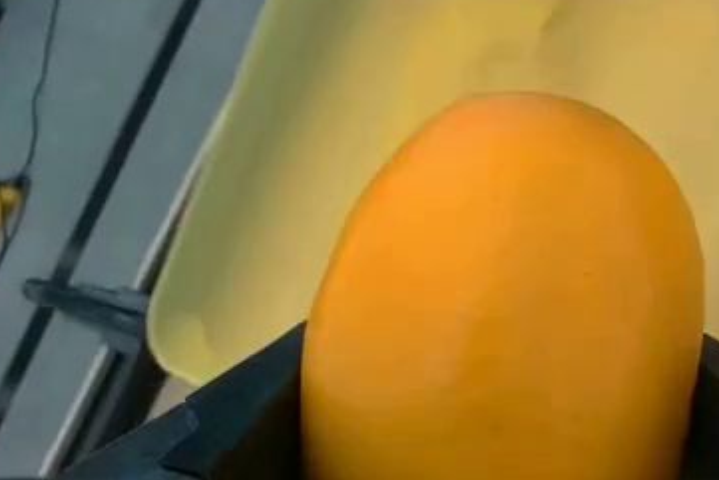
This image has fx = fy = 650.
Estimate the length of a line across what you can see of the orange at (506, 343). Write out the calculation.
Physical size ≈ 5.1 cm
Edges: (303, 343), (700, 343)
Size in pixels = 700 - 303 = 397 px
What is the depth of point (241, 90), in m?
0.22
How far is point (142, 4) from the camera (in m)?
1.77
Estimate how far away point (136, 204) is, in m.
1.60
